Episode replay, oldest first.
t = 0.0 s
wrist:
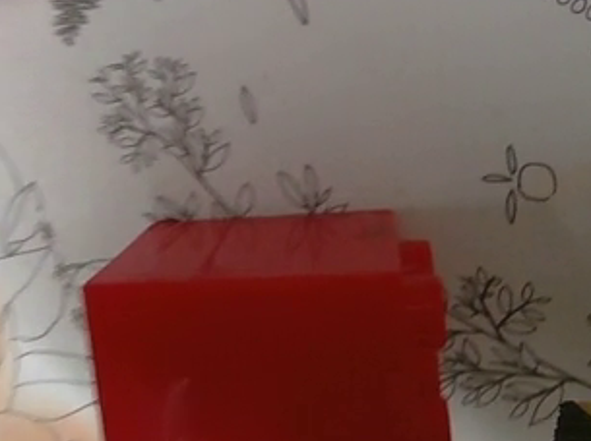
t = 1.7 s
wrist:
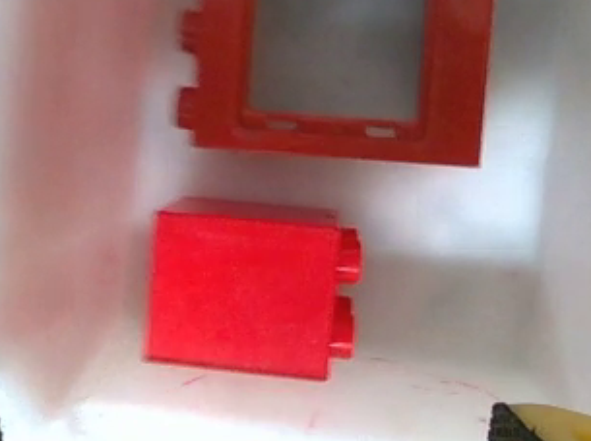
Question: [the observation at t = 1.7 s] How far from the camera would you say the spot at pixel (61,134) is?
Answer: 12.7 cm

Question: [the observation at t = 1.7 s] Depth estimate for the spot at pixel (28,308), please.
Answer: 12.1 cm

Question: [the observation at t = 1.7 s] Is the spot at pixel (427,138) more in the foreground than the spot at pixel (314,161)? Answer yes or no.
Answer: Yes

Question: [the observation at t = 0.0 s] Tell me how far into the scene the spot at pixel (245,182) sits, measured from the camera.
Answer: 11.7 cm

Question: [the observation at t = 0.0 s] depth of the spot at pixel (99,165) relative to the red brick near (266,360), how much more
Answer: 2.9 cm

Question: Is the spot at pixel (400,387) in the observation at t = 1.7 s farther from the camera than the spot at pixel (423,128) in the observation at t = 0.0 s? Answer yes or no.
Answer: Yes

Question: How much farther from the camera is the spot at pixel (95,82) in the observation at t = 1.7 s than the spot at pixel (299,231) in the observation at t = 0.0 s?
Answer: 3.3 cm

